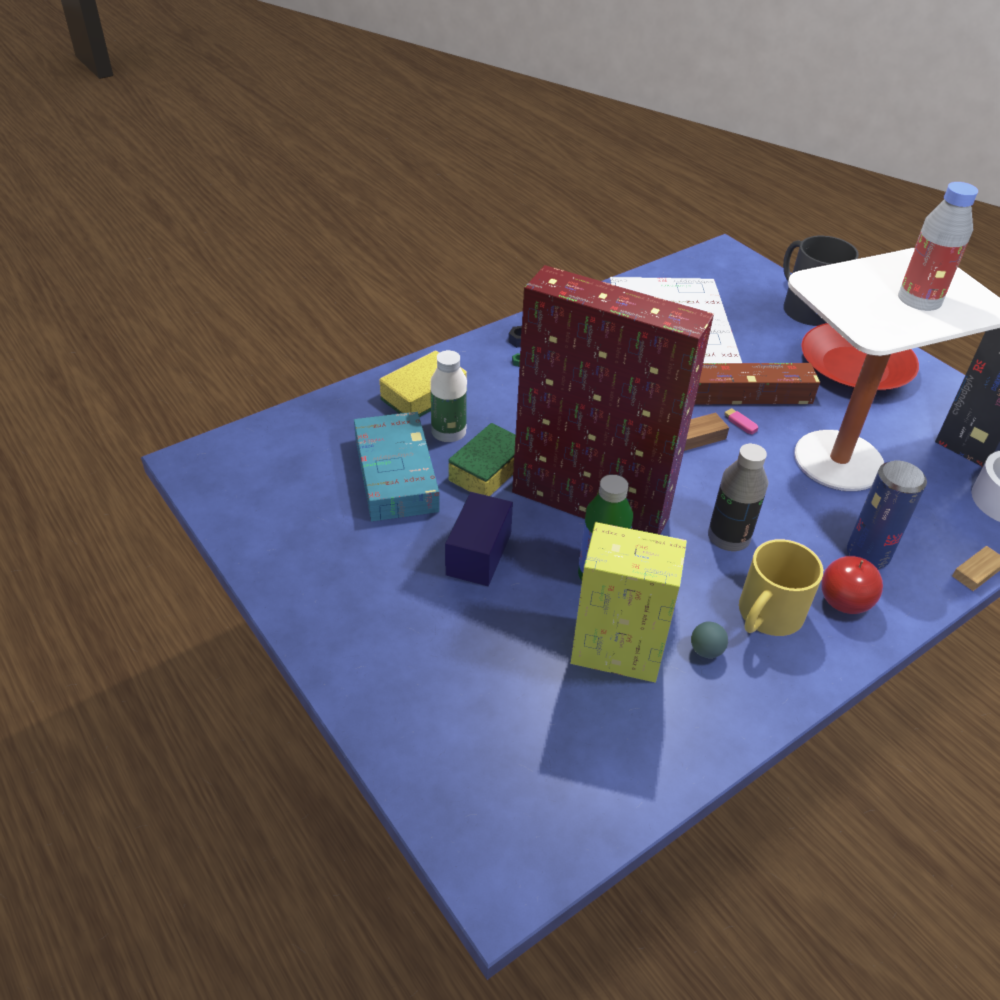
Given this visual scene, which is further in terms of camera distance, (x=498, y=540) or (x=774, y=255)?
(x=774, y=255)

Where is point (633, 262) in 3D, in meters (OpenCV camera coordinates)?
(0.396, -0.705, 2.868)

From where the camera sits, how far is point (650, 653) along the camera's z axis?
100.2 centimetres

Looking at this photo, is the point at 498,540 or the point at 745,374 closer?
the point at 498,540

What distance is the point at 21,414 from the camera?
2280 millimetres

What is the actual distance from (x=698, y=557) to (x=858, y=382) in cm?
30.2

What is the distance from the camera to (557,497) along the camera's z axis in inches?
47.38

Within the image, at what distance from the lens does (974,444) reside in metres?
1.294

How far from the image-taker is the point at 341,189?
3135 mm

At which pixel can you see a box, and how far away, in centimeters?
(396, 466), 121.1 centimeters

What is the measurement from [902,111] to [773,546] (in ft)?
8.854

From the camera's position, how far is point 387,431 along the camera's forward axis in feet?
4.129

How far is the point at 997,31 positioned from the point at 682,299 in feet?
7.043

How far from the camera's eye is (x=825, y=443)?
4.314 ft

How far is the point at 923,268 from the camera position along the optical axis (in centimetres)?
106.8

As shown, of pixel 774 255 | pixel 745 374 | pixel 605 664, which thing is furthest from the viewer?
pixel 774 255

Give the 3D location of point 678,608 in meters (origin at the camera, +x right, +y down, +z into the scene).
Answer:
(0.205, 0.125, 1.109)

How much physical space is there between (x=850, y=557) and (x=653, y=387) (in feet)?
1.006
